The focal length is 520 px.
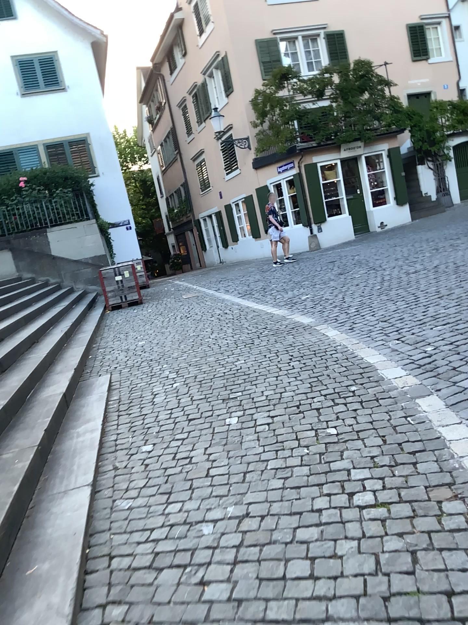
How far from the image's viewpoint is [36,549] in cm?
228

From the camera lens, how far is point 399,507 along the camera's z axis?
2.15 meters

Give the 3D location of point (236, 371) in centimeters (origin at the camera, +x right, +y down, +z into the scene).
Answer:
(3, 58, 463)

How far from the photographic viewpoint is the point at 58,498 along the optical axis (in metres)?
2.74

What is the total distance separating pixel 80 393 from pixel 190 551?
9.29 feet

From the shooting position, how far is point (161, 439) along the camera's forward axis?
340cm

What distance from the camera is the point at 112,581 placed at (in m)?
2.05

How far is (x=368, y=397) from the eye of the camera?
135 inches

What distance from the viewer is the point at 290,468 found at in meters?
2.67

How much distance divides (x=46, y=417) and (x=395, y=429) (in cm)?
250

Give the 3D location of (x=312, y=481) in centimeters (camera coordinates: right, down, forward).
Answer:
(38, 84, 250)

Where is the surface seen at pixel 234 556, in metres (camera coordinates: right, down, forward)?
(0.00, 0.99, 2.04)

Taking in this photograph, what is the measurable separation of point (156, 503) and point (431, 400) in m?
1.75

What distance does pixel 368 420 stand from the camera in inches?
121

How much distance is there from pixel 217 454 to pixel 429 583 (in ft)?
4.92

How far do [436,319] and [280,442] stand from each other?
2512 millimetres

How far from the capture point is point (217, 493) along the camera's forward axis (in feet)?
8.40
